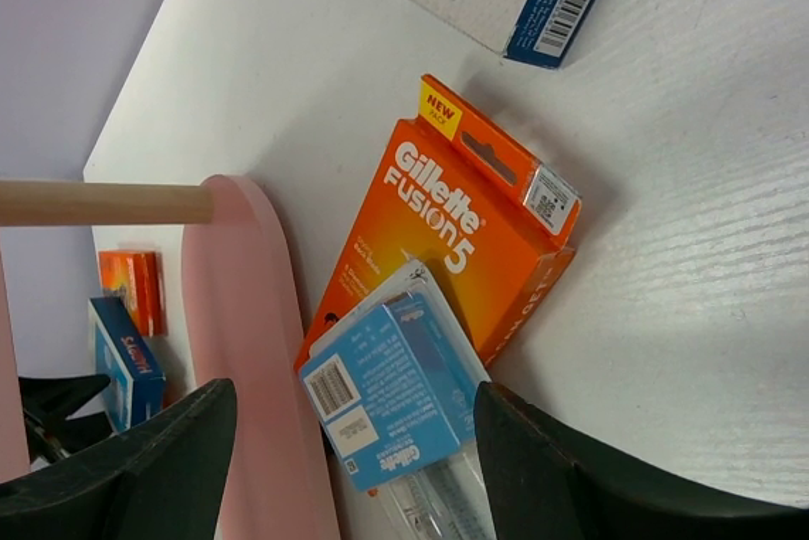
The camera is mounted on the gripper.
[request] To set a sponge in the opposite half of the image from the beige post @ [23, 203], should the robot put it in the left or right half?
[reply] right
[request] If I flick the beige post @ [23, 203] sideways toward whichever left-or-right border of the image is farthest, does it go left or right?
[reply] right
